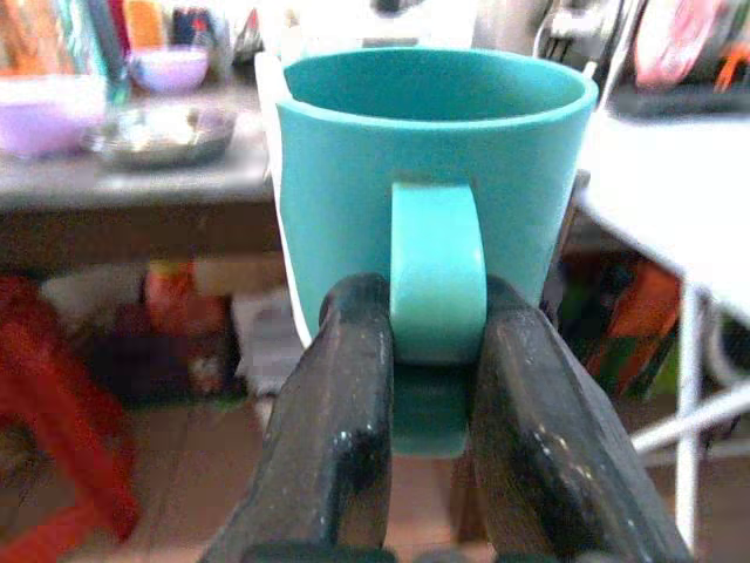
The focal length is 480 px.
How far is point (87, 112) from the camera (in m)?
0.516
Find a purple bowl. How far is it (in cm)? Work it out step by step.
Pixel: (165, 69)
Edge pixels: (129, 69), (206, 69)
Apparent size = 206 − 129 = 77 px
Real size ≈ 13.4 cm
Depth = focal length × real size ÷ apparent size = 480 × 13.4 ÷ 77 = 83.5 cm
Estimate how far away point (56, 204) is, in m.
0.446
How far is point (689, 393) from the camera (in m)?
0.652
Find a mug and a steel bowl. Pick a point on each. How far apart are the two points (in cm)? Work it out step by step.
Mug: pixel (423, 163), depth ≈ 8.1 cm
Steel bowl: pixel (147, 149), depth ≈ 45.9 cm
Gap across the image ≈ 25.2 cm
Depth gap = 45.9 − 8.1 = 37.8 cm
Distance = √(gap across the image² + depth gap²) = √(25.2² + 37.8²) = 45.4 cm
